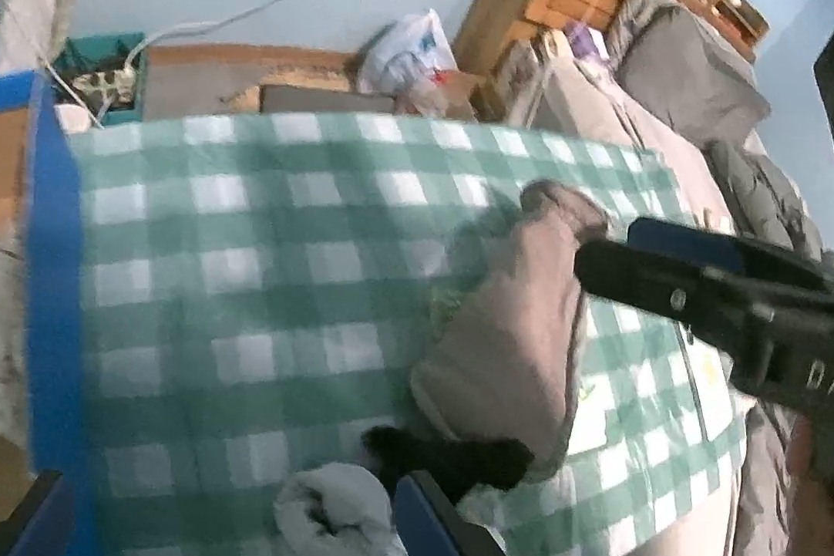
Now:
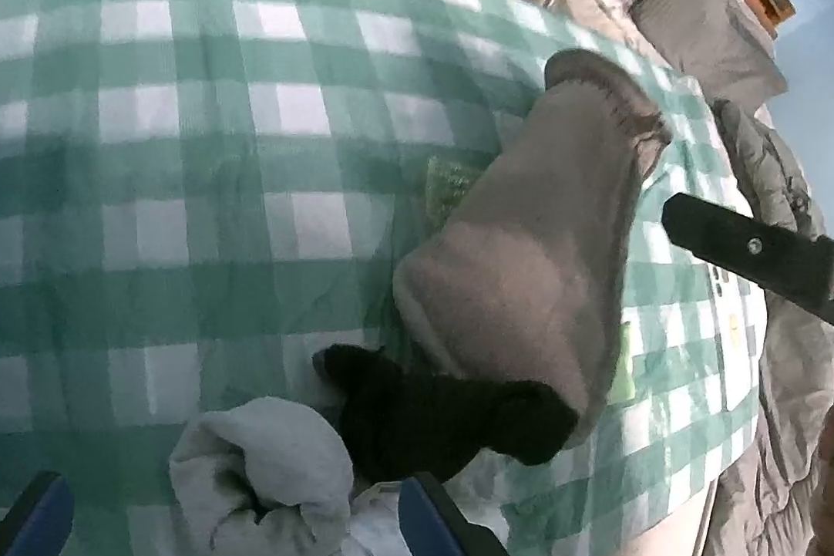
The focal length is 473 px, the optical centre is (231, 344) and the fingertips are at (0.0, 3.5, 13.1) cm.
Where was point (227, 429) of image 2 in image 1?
[311, 481]
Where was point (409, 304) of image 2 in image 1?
[421, 394]
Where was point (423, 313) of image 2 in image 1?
[430, 399]
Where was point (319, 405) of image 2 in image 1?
[367, 466]
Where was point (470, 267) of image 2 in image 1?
[462, 363]
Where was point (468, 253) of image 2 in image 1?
[460, 353]
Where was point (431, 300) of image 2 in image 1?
[435, 389]
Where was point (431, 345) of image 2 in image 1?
[437, 421]
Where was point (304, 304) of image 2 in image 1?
[352, 401]
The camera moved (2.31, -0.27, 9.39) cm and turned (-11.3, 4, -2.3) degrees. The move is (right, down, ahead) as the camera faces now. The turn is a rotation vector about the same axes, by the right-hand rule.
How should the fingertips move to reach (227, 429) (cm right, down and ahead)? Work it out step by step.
In image 1: (311, 481)
Lens distortion: too large to triangulate
Estimated depth ≈ 14.3 cm
Right of the camera = (x - centre x) * depth / focal length = (227 - 231) * 14.3 / 473 = -0.1 cm
Down from the camera = (y - centre y) * depth / focal length = (429 - 344) * 14.3 / 473 = 2.6 cm
From the fingertips = (right, down, depth) - fingertips = (-0.1, 2.6, 14.3) - (0.0, 3.5, 13.1) = (-0.1, -0.9, 1.2) cm
Between the fingers? maybe
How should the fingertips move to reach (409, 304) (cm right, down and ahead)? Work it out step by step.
In image 1: (421, 394)
Lens distortion: too large to triangulate
Estimated depth ≈ 17.3 cm
Right of the camera ≈ 6.9 cm
Down from the camera ≈ -1.6 cm
From the fingertips = (right, down, depth) - fingertips = (6.9, -1.6, 17.3) - (0.0, 3.5, 13.1) = (6.9, -5.1, 4.2) cm
Between the fingers? no
